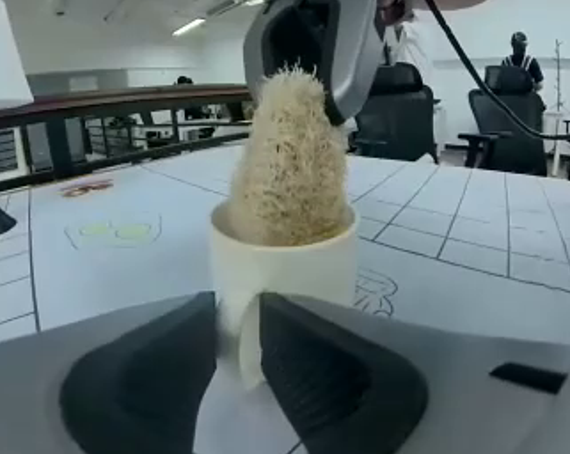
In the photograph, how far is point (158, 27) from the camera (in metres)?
4.815

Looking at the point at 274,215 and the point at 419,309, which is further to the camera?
the point at 419,309

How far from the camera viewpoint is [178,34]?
16.955 ft

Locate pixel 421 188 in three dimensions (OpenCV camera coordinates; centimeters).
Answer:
(24.2, -5.9, 46.0)

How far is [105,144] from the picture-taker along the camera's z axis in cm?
410.5

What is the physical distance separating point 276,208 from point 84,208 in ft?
1.449

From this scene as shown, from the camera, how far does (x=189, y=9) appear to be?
4.576m

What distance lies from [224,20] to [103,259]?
22.897 ft

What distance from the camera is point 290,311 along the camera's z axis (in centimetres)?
9.4

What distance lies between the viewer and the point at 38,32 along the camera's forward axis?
2.933 meters

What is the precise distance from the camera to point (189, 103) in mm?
931

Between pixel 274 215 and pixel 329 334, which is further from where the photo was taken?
pixel 274 215

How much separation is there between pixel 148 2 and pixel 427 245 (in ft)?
21.870

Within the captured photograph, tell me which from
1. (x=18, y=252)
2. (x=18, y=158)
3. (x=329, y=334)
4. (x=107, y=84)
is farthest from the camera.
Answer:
(x=107, y=84)

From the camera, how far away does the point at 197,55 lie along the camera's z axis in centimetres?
542.8

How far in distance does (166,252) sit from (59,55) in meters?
6.421

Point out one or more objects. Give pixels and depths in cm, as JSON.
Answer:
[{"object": "scrubber", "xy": [292, 158], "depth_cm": 11.8}, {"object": "cup", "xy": [283, 268], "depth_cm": 11.9}]

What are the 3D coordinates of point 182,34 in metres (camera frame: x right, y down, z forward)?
(-2.460, -4.747, 5.197)
